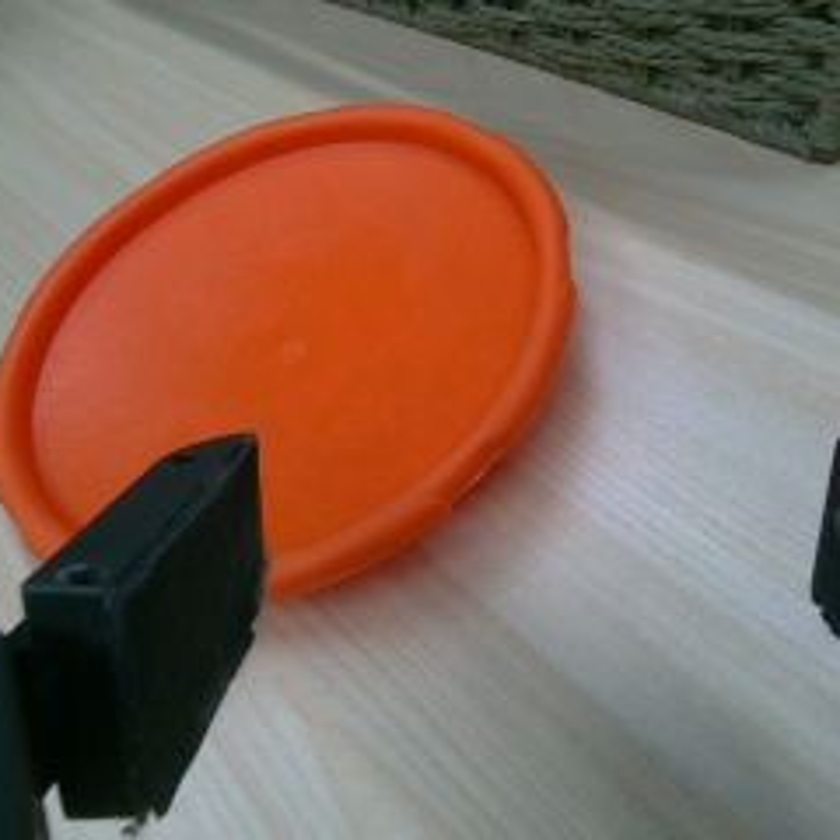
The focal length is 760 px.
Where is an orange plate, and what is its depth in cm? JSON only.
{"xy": [285, 330], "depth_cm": 20.2}
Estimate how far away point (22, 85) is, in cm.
33.8
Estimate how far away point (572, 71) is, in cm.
23.7
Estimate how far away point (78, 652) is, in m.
0.062
